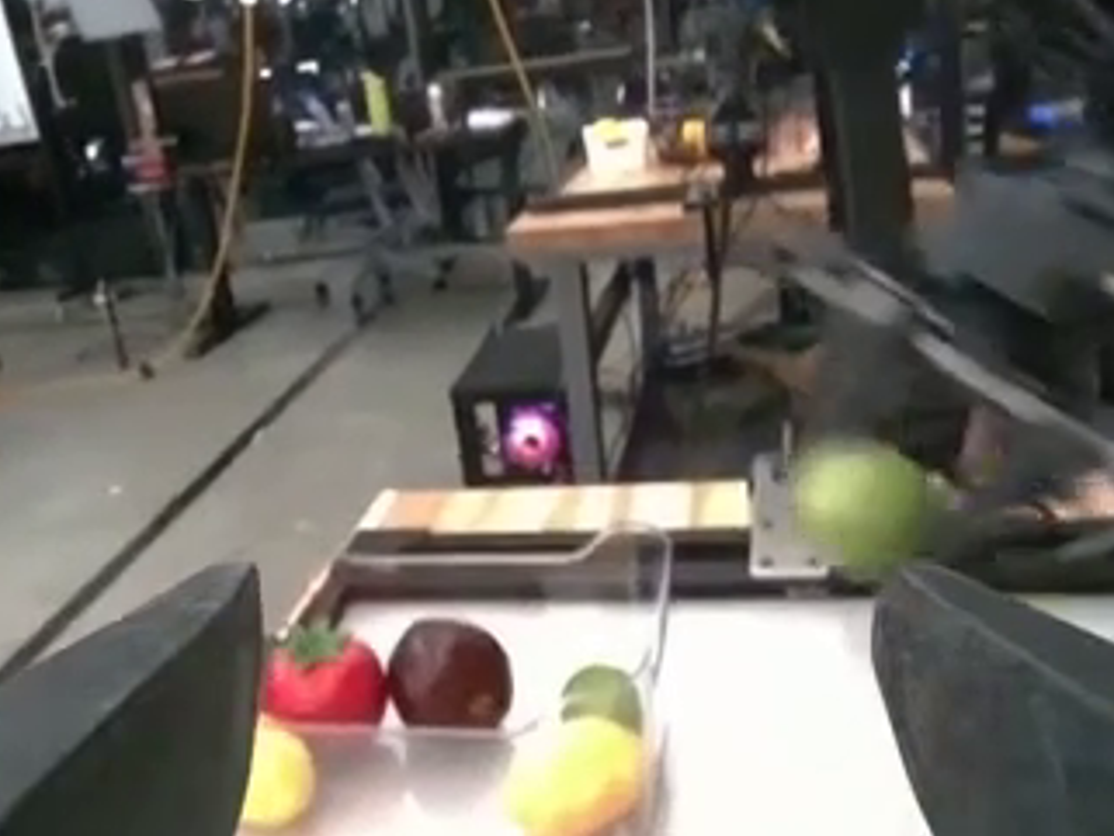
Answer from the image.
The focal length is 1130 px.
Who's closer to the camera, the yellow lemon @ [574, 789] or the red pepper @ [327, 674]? the yellow lemon
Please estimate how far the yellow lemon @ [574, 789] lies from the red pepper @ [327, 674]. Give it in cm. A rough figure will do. 16 cm
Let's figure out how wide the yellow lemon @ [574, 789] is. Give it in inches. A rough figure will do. 3 in
